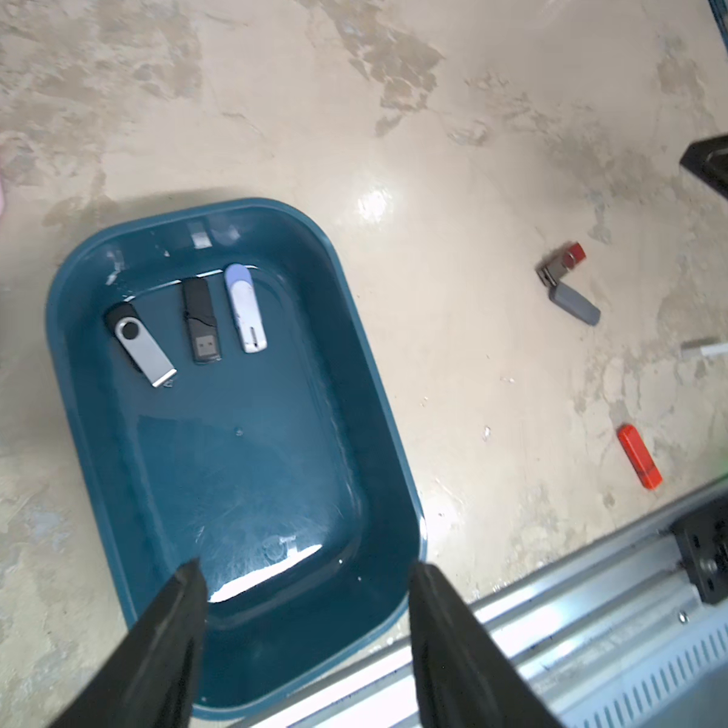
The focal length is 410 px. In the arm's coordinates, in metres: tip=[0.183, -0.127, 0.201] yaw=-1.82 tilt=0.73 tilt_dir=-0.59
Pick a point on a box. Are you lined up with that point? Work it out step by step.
Box: at (252, 465)
Where the gripper would land if lowered vertically: (232, 496)
Offset right in the image ≈ 0.013 m
Offset up in the image ≈ 0.018 m
Image right, in the arm's axes = (cos(yaw), sin(yaw)) = (cos(-1.82), sin(-1.82)) = (-0.247, -0.969)
Image up, in the arm's axes = (-sin(yaw), cos(yaw)) = (0.969, -0.247)
Move = offset right * image right + offset up * image up = 0.013 * (-0.247, -0.969) + 0.018 * (0.969, -0.247) = (0.014, -0.017) m
Goal = tip + move = (0.183, -0.127) + (0.014, -0.017) = (0.197, -0.144) m
Length of the move = sqrt(0.014^2 + (-0.017)^2) = 0.022 m
Lined up (within 0.02 m)? 0.022 >= 0.02, so no
